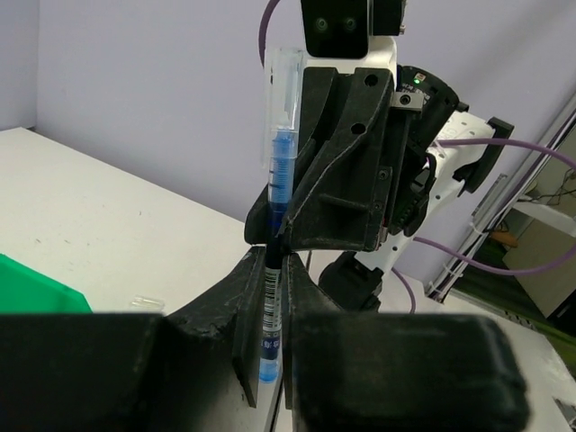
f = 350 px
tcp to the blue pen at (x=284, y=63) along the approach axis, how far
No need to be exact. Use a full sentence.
The approach depth from the fingertips to the blue pen at (x=284, y=63) is about 4 cm.
